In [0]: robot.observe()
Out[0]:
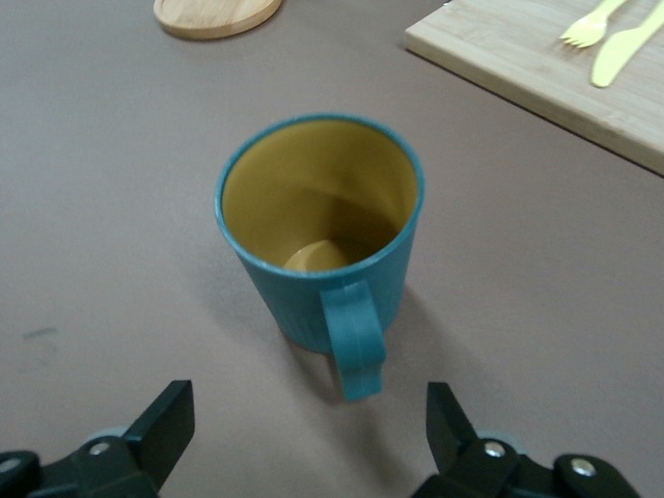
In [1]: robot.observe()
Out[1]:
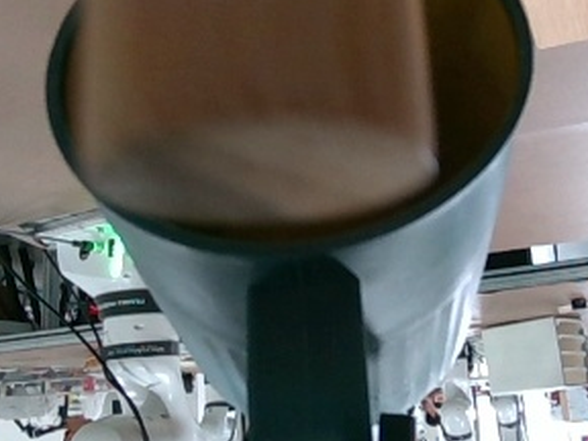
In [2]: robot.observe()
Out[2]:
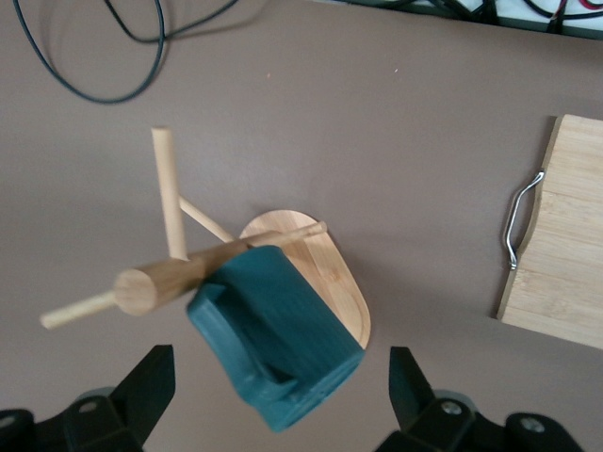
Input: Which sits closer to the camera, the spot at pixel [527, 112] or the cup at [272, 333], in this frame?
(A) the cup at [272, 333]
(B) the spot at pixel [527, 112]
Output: A
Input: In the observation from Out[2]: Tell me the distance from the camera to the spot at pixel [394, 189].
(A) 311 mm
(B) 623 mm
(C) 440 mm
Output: C
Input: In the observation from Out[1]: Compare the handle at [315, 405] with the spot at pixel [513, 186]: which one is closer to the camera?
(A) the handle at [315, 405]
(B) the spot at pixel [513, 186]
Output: A
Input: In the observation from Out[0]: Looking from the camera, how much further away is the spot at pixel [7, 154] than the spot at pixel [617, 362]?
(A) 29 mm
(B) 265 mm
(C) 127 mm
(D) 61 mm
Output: C
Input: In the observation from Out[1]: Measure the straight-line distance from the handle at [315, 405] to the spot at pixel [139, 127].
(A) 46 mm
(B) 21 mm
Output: A
